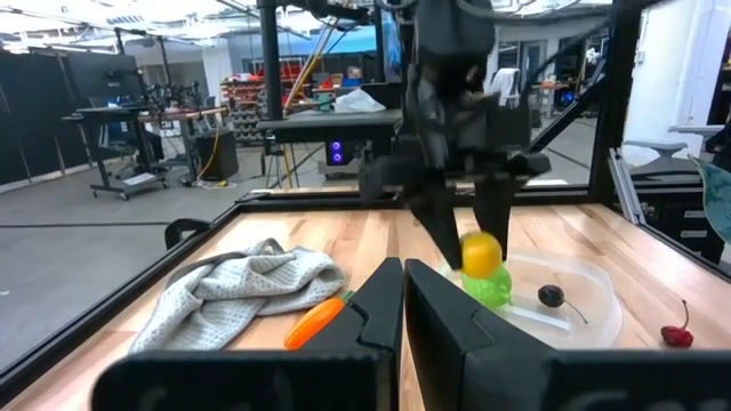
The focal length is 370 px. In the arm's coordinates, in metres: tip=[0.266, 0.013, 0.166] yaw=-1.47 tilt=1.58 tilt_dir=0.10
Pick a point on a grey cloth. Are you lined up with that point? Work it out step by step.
Grey cloth: at (265, 280)
Going straight down, the gripper lands: below the picture
Error right in the picture ≈ -0.144 m
Error up in the picture ≈ 0.287 m
Picture right, in the arm's axes = (cos(yaw), sin(yaw)) = (cos(-1.47), sin(-1.47)) = (0.101, -0.995)
Picture up, in the arm's axes = (-sin(yaw), cos(yaw)) = (0.995, 0.101)
Move = error right * picture right + error up * picture up = -0.144 * (0.101, -0.995) + 0.287 * (0.995, 0.101) = (0.271, 0.172) m
New position = tip + move = (0.266, 0.013) + (0.271, 0.172) = (0.537, 0.185) m
Distance to move = sqrt(0.271^2 + 0.172^2) = 0.321 m
Lined up (within 0.02 m)? 0.321 >= 0.02, so no
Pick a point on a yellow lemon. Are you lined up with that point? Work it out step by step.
Yellow lemon: at (481, 247)
Going straight down, the gripper lands: below the picture
Error right in the picture ≈ 0.081 m
Error up in the picture ≈ 0.194 m
Picture right, in the arm's axes = (cos(yaw), sin(yaw)) = (cos(-1.47), sin(-1.47)) = (0.101, -0.995)
Picture up, in the arm's axes = (-sin(yaw), cos(yaw)) = (0.995, 0.101)
Move = error right * picture right + error up * picture up = 0.081 * (0.101, -0.995) + 0.194 * (0.995, 0.101) = (0.201, -0.061) m
New position = tip + move = (0.266, 0.013) + (0.201, -0.061) = (0.467, -0.048) m
Distance to move = sqrt(0.201^2 + (-0.061)^2) = 0.210 m
Lined up (within 0.02 m)? 0.210 >= 0.02, so no
